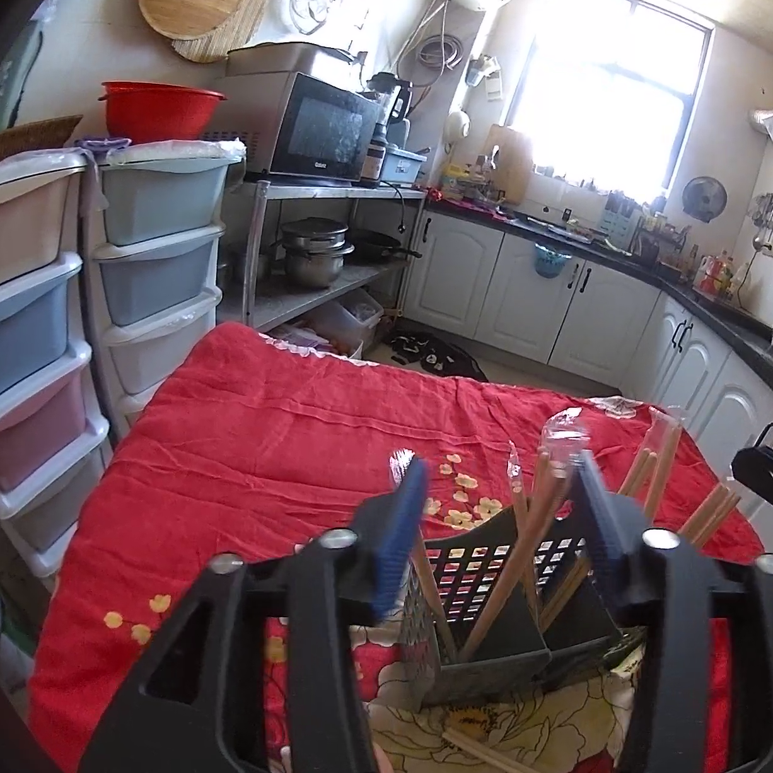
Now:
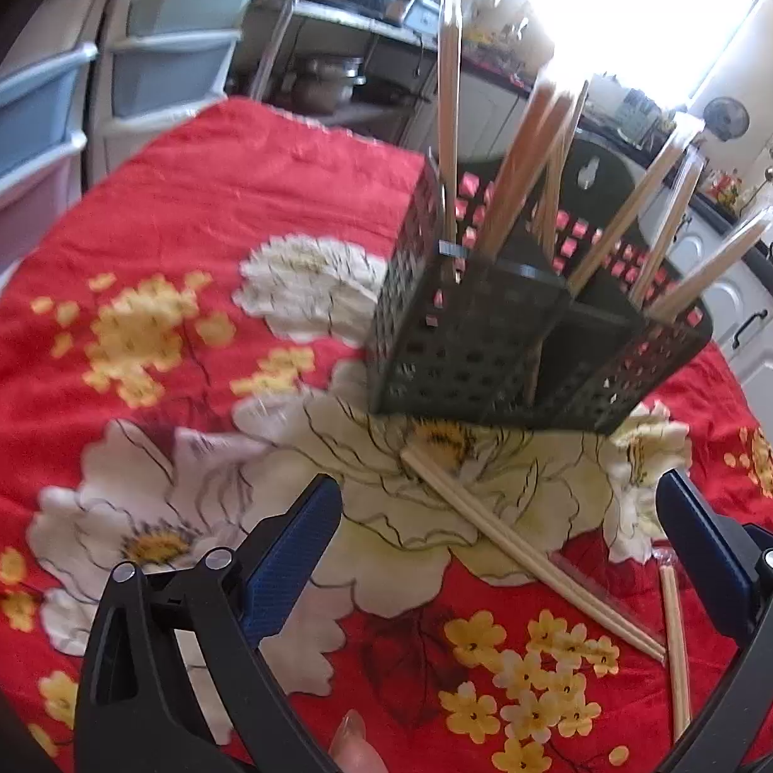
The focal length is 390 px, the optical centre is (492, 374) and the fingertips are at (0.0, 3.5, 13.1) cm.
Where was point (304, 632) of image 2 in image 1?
out of view
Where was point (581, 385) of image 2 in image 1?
[581, 660]
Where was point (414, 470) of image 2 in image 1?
[454, 744]
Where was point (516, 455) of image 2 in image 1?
[530, 719]
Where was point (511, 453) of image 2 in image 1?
[527, 718]
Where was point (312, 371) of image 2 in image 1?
[362, 682]
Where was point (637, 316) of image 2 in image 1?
[612, 631]
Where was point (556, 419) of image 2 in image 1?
[564, 679]
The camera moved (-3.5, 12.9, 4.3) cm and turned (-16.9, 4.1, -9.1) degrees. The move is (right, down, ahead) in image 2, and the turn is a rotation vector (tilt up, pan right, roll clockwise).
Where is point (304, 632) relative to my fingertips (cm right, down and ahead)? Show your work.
Same point in image 1: out of view, so can't triangulate
Depth ≈ 11.1 cm
Right of the camera ≈ -7.2 cm
Down from the camera ≈ 9.8 cm
From the fingertips = (right, down, depth) − fingertips = (-7.2, 9.8, 11.1) − (0.0, 3.5, 13.1) = (-7.2, 6.3, -2.0) cm
Is that point where the fingertips would close? no
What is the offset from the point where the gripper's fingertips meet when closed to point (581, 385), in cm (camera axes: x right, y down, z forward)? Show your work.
Same point in image 1: (581, 660)
Lens distortion: too large to triangulate
Depth ≈ 21.6 cm
Right of the camera = (x − centre x) × depth ÷ focal length = (581 − 492) × 21.6 ÷ 390 = 4.9 cm
Down from the camera = (y − centre y) × depth ÷ focal length = (385 − 374) × 21.6 ÷ 390 = 0.6 cm
From the fingertips = (right, down, depth) − fingertips = (4.9, 0.6, 21.6) − (0.0, 3.5, 13.1) = (4.9, -2.9, 8.5) cm
Is that point where the fingertips would close? no
